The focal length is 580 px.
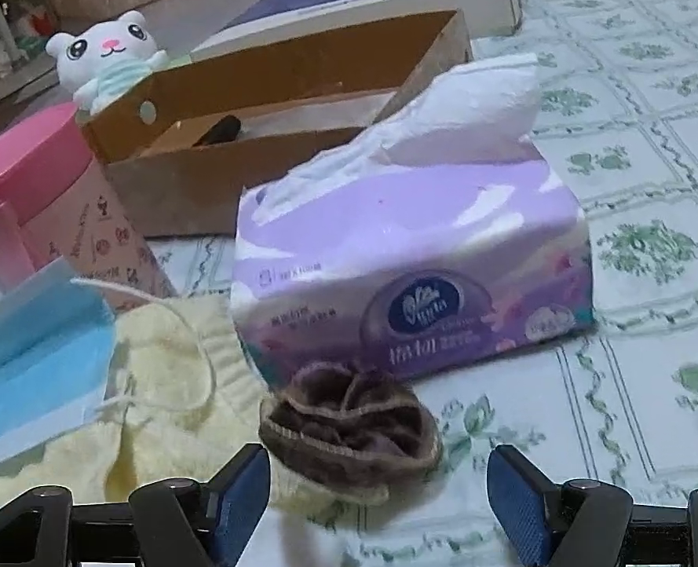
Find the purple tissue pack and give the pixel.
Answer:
(420, 261)

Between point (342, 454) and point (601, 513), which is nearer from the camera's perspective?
point (601, 513)

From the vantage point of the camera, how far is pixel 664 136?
0.33m

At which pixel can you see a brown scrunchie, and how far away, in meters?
(349,426), 0.184 meters

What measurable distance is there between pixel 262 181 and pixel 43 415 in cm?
17.5

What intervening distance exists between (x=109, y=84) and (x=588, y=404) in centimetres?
58.3

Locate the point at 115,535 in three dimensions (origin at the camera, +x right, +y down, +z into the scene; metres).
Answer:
(-0.039, 0.040, 0.085)

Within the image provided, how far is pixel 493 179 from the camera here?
0.713 ft

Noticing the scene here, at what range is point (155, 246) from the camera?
0.41m

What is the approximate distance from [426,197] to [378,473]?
10.2cm

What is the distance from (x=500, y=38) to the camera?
20.57 inches

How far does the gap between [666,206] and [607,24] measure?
316mm

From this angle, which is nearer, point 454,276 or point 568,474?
point 568,474

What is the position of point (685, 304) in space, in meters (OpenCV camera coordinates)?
(0.144, 0.007, 0.224)

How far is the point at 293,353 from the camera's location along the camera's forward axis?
22.3 centimetres

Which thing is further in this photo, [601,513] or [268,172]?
[268,172]

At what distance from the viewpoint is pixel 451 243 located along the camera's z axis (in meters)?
0.20

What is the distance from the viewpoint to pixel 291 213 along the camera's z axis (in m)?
0.23

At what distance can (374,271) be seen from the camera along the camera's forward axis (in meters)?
0.21
